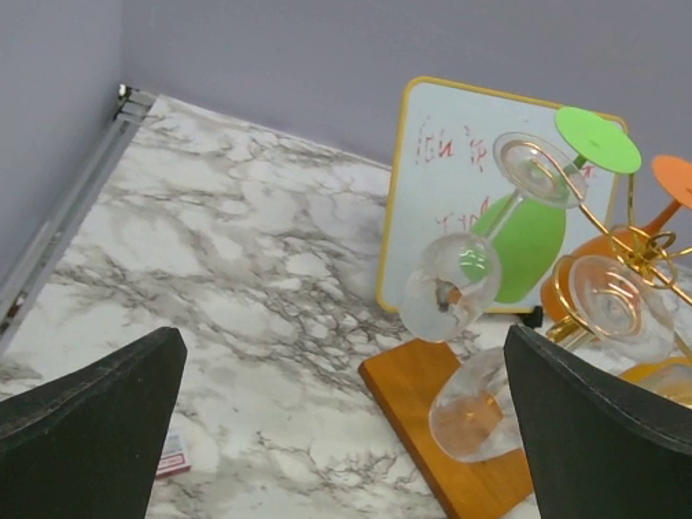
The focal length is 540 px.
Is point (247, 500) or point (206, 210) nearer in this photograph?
point (247, 500)

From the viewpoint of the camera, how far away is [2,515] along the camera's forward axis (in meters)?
0.077

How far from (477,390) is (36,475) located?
315mm

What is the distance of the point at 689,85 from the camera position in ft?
2.462

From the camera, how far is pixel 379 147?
2.865 ft

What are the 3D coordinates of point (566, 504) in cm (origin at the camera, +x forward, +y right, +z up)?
(10.3, 4.4, -4.8)

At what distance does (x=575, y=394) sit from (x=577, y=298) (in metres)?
0.202

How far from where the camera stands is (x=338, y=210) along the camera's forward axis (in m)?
0.782

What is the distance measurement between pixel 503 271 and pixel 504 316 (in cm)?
30.5

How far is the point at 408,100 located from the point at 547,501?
1.790 feet

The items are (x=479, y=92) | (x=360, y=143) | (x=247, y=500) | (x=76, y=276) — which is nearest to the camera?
(x=247, y=500)

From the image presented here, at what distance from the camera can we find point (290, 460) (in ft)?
1.718

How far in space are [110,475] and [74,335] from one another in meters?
0.482

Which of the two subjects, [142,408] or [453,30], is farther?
[453,30]

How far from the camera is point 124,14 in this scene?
74.7 cm

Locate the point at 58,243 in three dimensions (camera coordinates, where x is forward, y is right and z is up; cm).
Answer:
(60.9, -31.9, 1.7)

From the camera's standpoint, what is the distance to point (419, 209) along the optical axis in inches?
25.29

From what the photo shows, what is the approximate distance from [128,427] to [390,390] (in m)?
0.498

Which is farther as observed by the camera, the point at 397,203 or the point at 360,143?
the point at 360,143

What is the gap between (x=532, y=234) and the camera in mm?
449

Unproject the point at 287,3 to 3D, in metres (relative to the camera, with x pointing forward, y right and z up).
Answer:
(0.718, -0.076, 0.338)

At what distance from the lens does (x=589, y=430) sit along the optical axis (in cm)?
9.2

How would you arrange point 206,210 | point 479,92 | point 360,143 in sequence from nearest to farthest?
point 479,92 < point 206,210 < point 360,143
